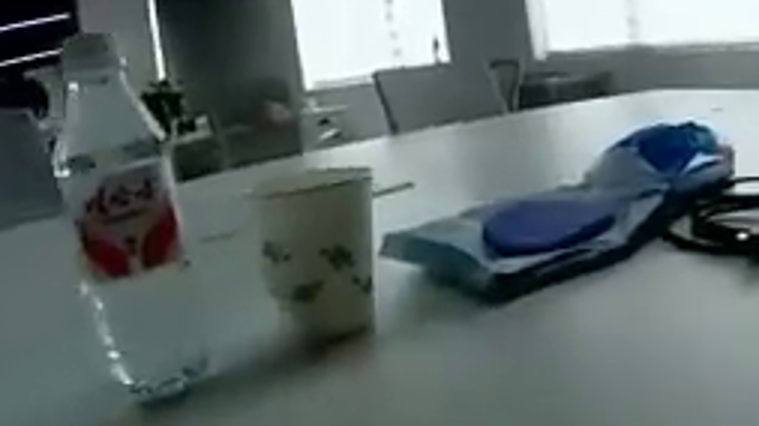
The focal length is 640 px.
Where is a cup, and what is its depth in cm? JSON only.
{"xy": [313, 214], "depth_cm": 30.8}
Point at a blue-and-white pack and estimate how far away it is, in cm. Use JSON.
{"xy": [505, 247], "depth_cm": 40.6}
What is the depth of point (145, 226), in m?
0.267
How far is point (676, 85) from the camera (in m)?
2.540
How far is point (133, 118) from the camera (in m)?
0.267
